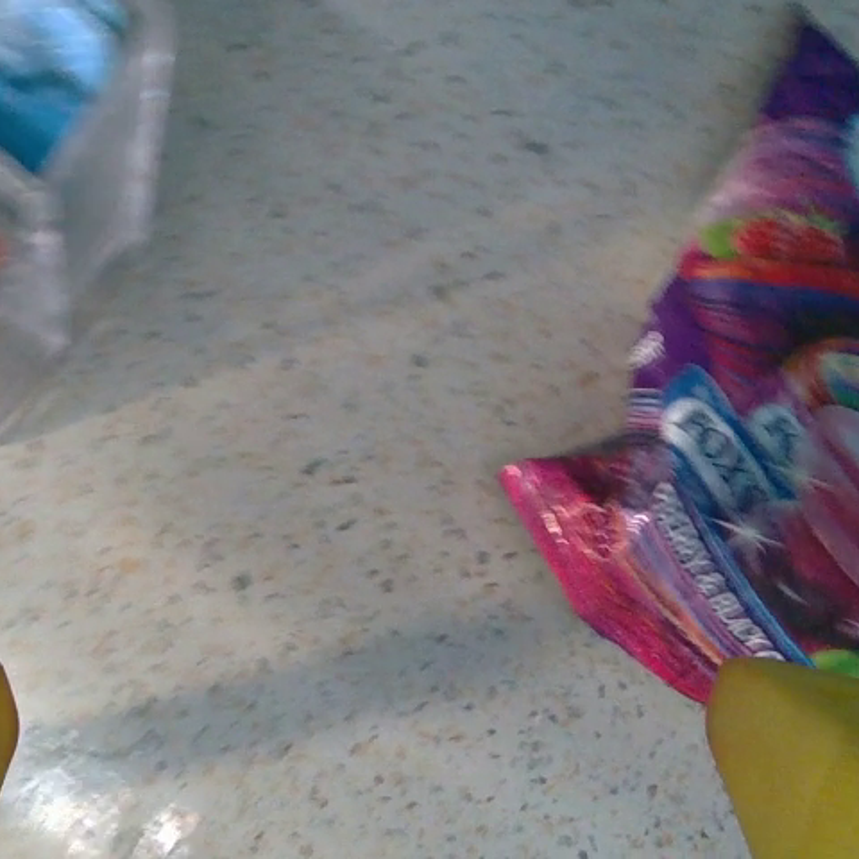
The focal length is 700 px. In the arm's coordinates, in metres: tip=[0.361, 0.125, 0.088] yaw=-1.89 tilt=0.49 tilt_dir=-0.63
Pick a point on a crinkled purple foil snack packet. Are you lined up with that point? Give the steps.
Crinkled purple foil snack packet: pixel (777, 412)
Where the gripper would land: (308, 583)
Offset right in the image ≈ 0.091 m
Offset up in the image ≈ 0.039 m
Image right, in the arm's axes = (cos(yaw), sin(yaw)) = (cos(-1.89), sin(-1.89)) = (-0.314, -0.949)
Image up, in the arm's axes = (-sin(yaw), cos(yaw)) = (0.949, -0.314)
Move = offset right * image right + offset up * image up = 0.091 * (-0.314, -0.949) + 0.039 * (0.949, -0.314) = (0.008, -0.099) m
Target = tip + move = (0.361, 0.125) + (0.008, -0.099) = (0.369, 0.026) m
Distance to move = sqrt(0.008^2 + (-0.099)^2) = 0.099 m
Lined up (within 0.02 m)? 0.099 >= 0.02, so no
